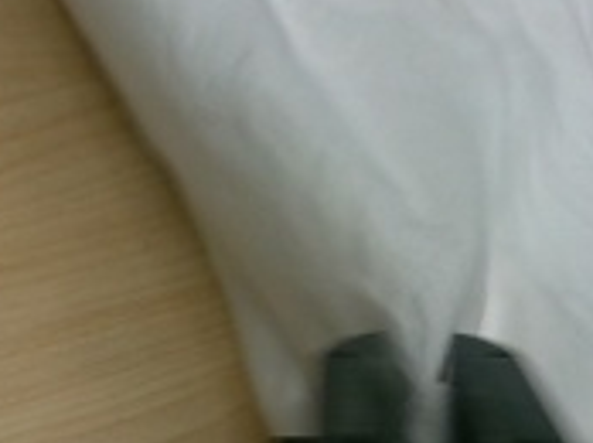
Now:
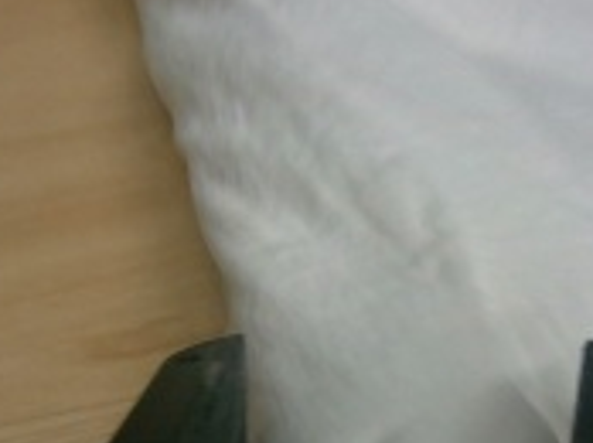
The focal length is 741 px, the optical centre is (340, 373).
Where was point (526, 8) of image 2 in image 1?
out of view
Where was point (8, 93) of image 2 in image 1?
out of view
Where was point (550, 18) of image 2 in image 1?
out of view
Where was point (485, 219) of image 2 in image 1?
out of view
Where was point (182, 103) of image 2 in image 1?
out of view
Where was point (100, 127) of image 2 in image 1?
out of view
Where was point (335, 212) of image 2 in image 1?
out of view
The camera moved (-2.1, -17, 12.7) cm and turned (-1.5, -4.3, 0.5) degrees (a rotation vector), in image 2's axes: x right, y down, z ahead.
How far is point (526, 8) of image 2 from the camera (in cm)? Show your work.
Match in image 1: out of view, so can't triangulate
Depth ≈ 23.9 cm
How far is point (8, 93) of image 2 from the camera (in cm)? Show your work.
Match in image 1: out of view, so can't triangulate
Depth ≈ 18.9 cm
